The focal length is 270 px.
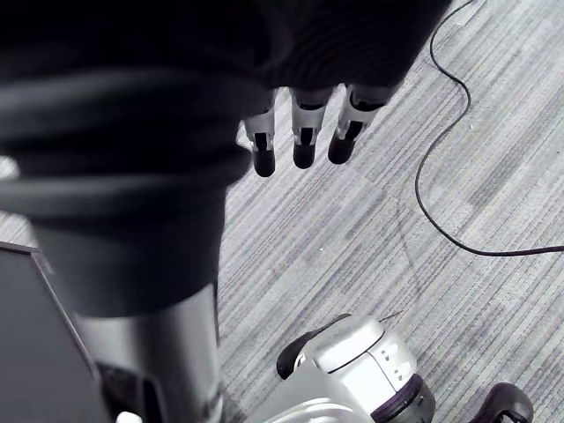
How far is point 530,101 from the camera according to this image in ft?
2.054

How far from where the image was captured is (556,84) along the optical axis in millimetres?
620

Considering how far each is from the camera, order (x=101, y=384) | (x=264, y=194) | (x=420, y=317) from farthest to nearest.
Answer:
(x=264, y=194)
(x=420, y=317)
(x=101, y=384)

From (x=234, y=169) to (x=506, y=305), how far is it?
69.3cm

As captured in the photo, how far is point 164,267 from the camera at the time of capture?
0.072 meters

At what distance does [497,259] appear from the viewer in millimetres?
562

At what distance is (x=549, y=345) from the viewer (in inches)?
19.63

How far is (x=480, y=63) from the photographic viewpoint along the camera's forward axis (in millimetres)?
680

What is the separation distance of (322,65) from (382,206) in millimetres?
630

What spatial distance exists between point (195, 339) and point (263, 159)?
0.113 meters

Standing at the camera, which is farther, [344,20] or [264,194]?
[264,194]

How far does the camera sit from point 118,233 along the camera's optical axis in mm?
64

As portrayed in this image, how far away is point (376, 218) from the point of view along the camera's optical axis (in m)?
0.643

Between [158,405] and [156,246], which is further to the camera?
[158,405]

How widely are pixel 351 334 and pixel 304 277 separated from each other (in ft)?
1.167

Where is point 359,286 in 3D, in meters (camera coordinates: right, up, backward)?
(0.196, -0.147, -0.607)

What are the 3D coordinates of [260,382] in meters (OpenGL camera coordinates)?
(-0.029, -0.359, -0.598)

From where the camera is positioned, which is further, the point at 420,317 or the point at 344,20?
the point at 420,317

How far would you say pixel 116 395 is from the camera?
0.289 ft

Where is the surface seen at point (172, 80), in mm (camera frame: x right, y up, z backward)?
(-20, 28, -54)

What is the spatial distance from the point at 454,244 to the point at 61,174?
0.695 metres

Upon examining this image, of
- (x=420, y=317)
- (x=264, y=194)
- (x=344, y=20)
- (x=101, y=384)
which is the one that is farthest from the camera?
(x=264, y=194)

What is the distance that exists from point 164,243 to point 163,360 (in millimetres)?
40
